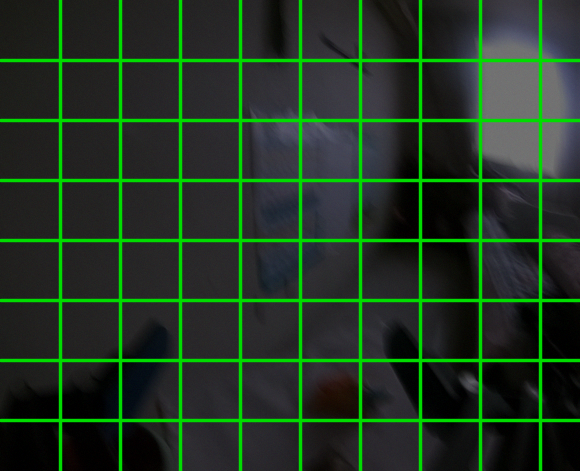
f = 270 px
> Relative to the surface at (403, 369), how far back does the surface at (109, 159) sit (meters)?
approx. 0.309m
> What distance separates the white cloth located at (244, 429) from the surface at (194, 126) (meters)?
approx. 0.613m
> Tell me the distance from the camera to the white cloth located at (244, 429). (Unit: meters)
approx. 0.354m
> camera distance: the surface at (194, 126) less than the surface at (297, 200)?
yep
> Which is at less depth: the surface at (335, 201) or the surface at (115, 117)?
the surface at (115, 117)
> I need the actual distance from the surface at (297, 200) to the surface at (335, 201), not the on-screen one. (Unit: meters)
approx. 0.320m
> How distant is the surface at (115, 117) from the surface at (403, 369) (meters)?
approx. 0.547m
